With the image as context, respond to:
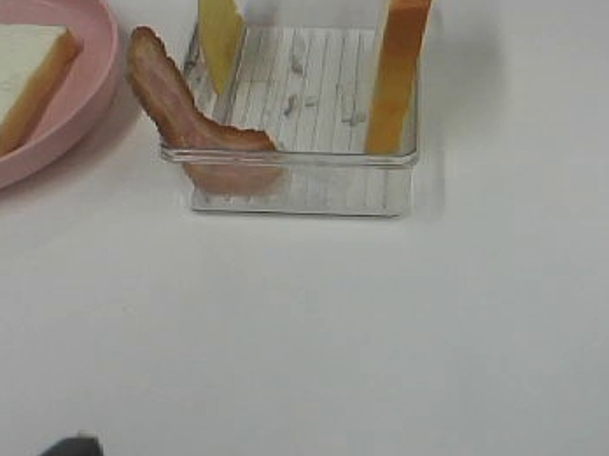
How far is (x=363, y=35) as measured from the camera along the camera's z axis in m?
0.58

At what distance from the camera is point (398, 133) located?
475mm

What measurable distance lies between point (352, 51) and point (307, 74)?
37mm

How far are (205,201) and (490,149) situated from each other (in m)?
0.17

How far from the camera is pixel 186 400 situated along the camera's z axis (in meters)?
0.41

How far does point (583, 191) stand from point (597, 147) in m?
0.04

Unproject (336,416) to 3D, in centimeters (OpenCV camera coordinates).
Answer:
(1.5, 8.6, 39.3)

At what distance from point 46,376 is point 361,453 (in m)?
0.15

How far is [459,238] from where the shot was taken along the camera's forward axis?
46.1 cm

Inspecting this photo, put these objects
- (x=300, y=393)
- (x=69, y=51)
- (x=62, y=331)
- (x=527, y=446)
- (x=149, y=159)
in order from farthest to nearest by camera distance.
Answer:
(x=69, y=51), (x=149, y=159), (x=62, y=331), (x=300, y=393), (x=527, y=446)

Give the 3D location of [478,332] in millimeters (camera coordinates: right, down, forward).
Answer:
(85, 51, 419)

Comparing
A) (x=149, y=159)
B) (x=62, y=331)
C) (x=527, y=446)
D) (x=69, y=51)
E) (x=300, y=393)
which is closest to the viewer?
(x=527, y=446)

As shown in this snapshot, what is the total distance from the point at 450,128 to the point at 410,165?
92 mm

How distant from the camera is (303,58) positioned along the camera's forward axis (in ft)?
1.88

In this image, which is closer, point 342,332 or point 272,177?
point 342,332

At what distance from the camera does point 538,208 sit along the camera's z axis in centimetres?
47.2

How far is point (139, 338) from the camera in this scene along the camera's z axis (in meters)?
0.43

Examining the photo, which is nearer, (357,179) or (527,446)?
(527,446)

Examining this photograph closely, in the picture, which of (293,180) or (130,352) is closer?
(130,352)

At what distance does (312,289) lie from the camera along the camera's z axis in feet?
1.46

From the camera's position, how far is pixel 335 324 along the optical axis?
42.8 centimetres

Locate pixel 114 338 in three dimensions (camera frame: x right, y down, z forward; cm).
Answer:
(-9.2, 5.4, 43.2)

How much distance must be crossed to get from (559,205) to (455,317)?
98mm
